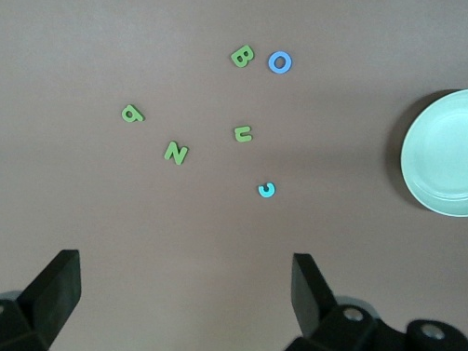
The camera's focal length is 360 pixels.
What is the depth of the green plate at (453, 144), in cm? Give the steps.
Physical span: about 18.6 cm
Edges: (452, 93), (452, 215)
Span in pixels = 215 - 93 = 122 px
Depth = focal length * physical span / span in pixels = 360 * 18.6 / 122 = 54.9 cm
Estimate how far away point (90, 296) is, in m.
0.645
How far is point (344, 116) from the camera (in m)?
0.561
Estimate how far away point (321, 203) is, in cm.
58.9
